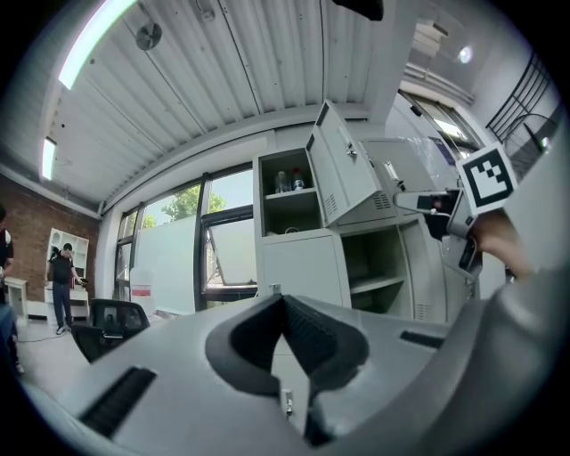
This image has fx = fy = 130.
- For this image, is the camera closer to pixel (185,205) or not, when compared with pixel (343,113)? Write 1 for yes and 0 for no.
- 0
- What's the depth of pixel (403,215) in this frame in cm?
- 43.5 centimeters
- How far away does pixel (208,200) sit from the point where this was shot in cm?
- 157.7 centimeters
- What's the 3D distance pixel (360,256) to pixel (208,200) in cm?
- 173.8 centimeters
- Check which of pixel (360,256) and pixel (168,264) is farther from the camera.
- pixel (168,264)
- What is the Euclidean distance between pixel (185,205) and pixel (168,264) in cm?
- 85.7 centimeters
- Next, the distance between pixel (339,192) and pixel (403,215). (in cm)
- 31.7 centimeters
